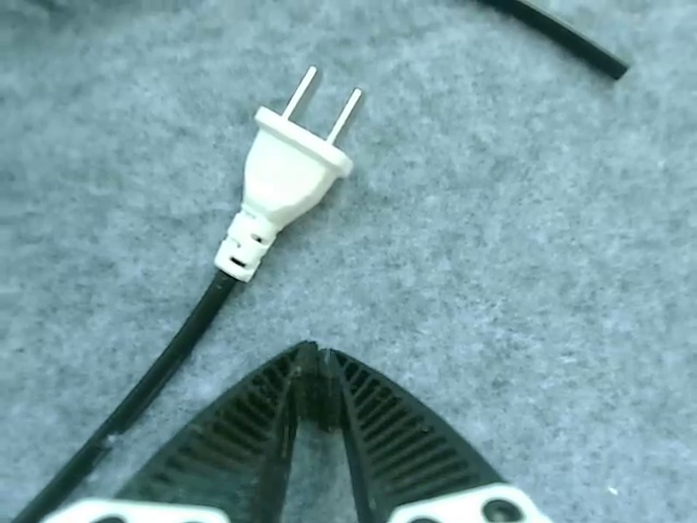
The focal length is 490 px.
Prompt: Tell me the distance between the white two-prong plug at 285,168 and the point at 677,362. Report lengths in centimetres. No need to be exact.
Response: about 11 cm

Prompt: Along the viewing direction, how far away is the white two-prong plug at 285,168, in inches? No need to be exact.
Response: about 4 in

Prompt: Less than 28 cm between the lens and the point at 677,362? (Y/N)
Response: Y

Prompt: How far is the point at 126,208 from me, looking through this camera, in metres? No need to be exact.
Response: about 0.12 m

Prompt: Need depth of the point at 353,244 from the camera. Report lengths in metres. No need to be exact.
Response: about 0.13 m

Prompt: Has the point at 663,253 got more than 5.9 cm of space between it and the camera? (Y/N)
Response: Y

